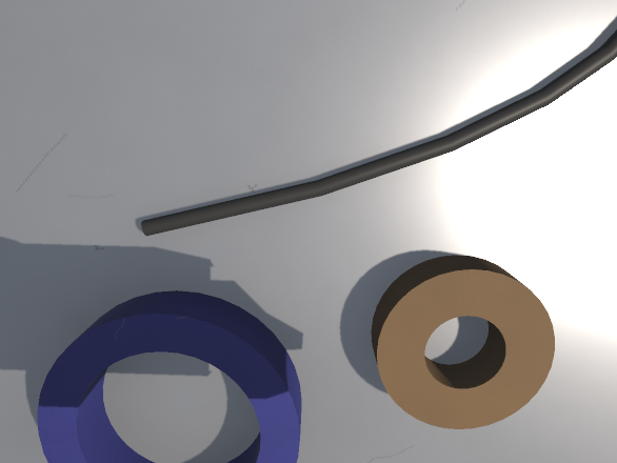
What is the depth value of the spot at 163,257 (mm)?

roughly 194 millimeters

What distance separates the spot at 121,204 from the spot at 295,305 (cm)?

roughly 8.4 centimeters

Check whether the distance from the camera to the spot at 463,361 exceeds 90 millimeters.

yes

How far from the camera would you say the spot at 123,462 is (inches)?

roughly 8.2 inches

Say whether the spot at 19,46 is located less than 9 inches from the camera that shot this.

yes

